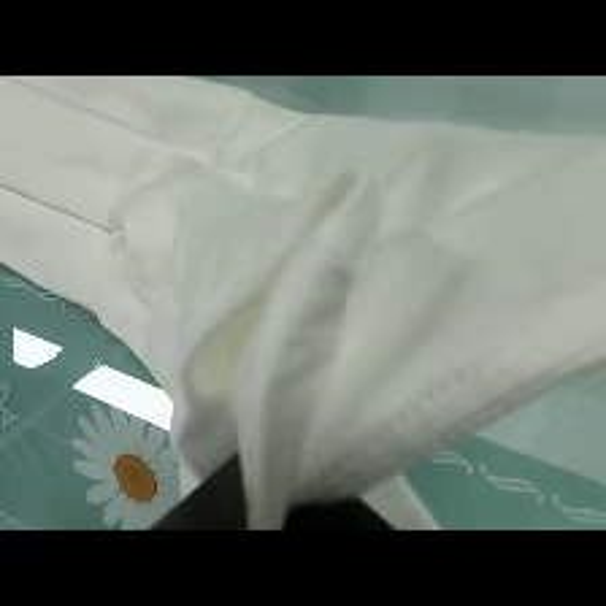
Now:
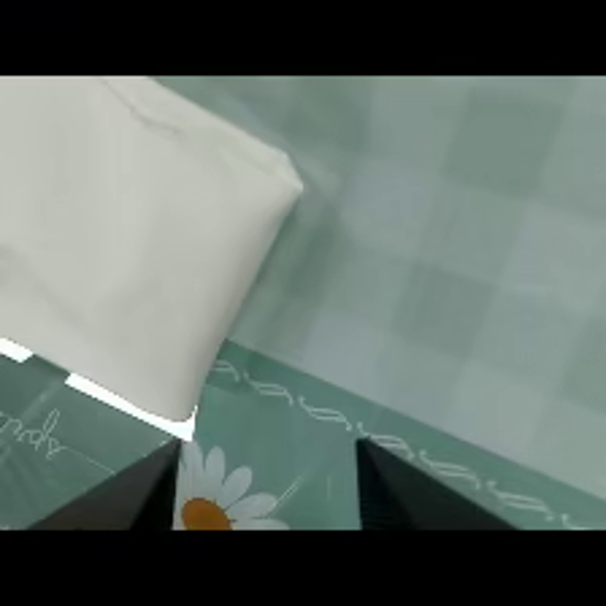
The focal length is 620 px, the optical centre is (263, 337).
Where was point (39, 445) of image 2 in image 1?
out of view
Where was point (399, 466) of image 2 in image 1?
on the gripper
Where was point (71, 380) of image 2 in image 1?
[15, 349]
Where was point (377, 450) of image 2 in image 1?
on the gripper
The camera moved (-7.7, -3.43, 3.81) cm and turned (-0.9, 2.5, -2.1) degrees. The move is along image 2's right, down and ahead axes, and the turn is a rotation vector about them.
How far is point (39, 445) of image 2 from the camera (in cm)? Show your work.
Match in image 1: out of view, so can't triangulate
Depth ≈ 45.7 cm
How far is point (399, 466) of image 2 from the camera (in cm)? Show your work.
Match in image 1: it moves with the camera, so can't triangulate
Depth ≈ 17.1 cm
